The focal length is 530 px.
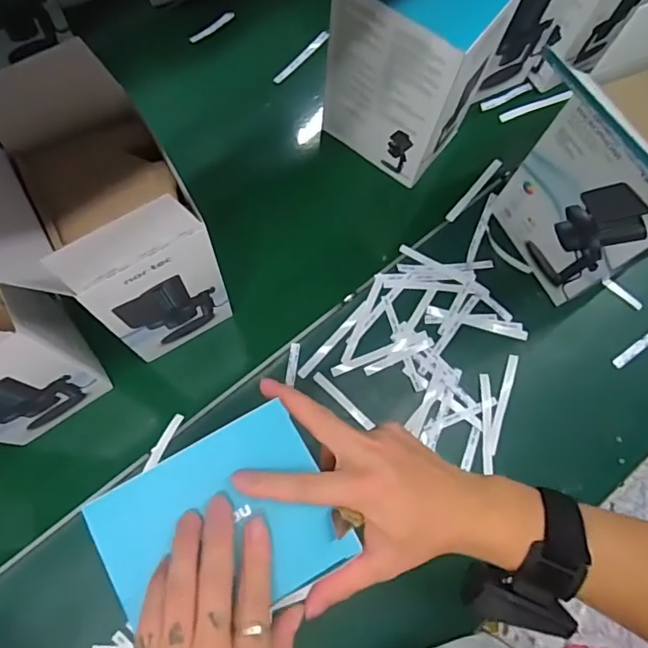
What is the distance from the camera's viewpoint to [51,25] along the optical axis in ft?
2.116

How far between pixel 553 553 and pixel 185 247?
0.337 metres

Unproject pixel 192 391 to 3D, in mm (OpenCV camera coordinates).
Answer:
(-182, 93, 727)

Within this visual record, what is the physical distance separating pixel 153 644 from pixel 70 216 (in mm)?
311

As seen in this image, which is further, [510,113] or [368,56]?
[510,113]

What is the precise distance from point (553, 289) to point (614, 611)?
38.5cm

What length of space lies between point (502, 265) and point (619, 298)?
0.142 m

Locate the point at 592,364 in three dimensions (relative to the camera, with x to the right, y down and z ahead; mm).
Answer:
(311, 47, 640)

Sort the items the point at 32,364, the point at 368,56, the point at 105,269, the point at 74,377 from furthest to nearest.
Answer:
the point at 368,56, the point at 74,377, the point at 32,364, the point at 105,269

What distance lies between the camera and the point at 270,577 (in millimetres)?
332

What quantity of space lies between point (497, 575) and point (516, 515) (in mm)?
48

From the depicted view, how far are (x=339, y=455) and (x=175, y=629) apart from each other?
0.141 metres

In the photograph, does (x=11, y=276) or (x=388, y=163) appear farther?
(x=388, y=163)

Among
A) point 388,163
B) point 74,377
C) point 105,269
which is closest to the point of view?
point 105,269

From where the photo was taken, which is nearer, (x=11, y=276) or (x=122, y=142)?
(x=11, y=276)

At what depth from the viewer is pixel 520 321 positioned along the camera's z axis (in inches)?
25.37

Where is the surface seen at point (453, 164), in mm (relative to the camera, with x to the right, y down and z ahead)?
(184, -229, 773)

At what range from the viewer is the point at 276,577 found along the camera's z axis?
1.097ft

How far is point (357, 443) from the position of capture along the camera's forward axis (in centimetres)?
35.6

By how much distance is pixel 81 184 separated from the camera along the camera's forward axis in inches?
16.60

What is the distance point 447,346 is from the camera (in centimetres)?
63.0

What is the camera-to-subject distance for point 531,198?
60.5 centimetres

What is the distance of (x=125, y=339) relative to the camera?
1.735ft
